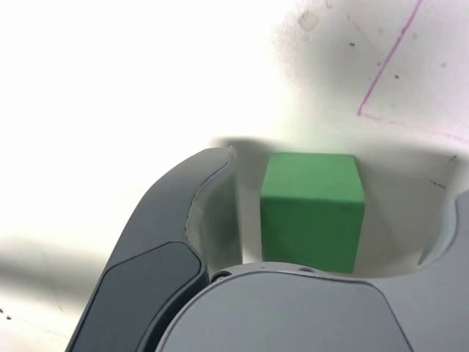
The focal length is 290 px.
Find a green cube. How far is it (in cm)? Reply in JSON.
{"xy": [311, 193], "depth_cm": 11.3}
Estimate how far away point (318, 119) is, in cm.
13.3
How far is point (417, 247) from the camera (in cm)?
15.7
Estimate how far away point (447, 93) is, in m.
0.115
